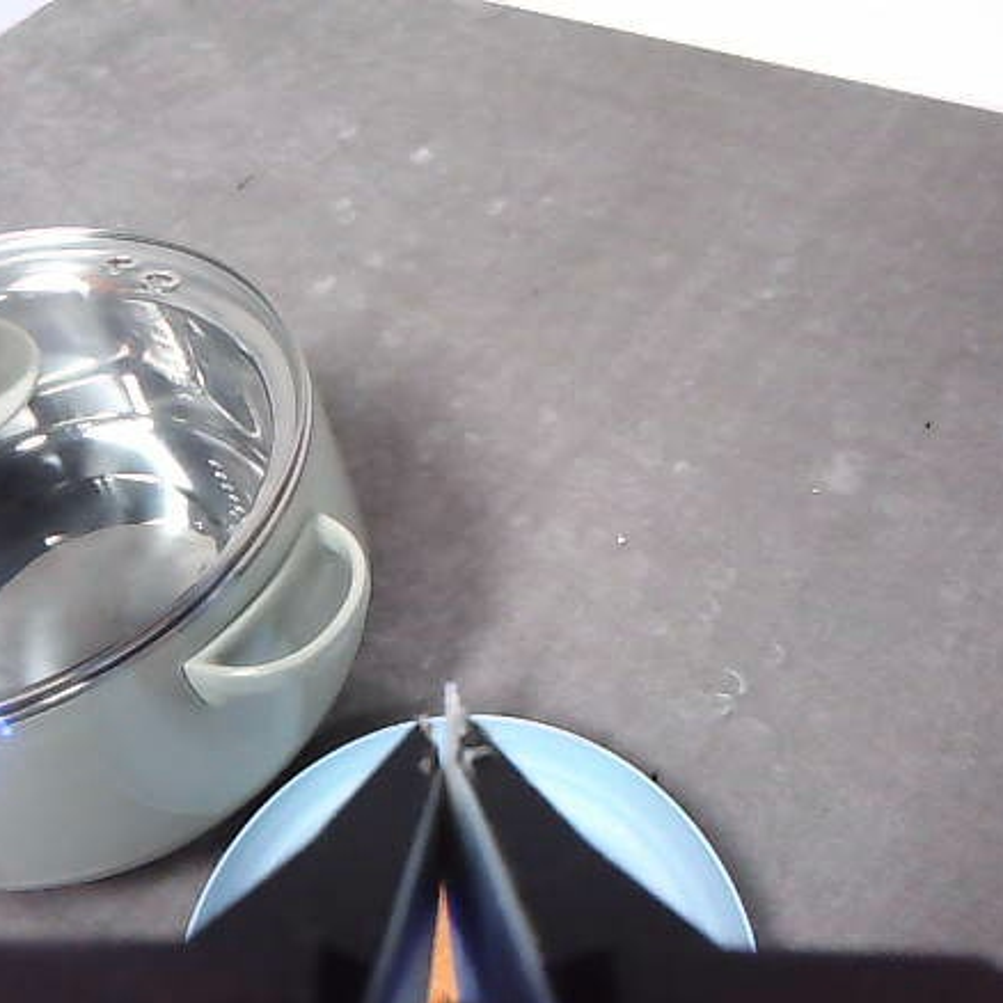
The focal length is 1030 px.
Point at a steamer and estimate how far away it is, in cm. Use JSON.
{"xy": [133, 759], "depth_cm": 33.4}
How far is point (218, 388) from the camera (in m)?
0.428
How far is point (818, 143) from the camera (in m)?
0.663
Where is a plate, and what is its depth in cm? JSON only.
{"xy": [635, 836], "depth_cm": 39.1}
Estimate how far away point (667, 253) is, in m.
0.611
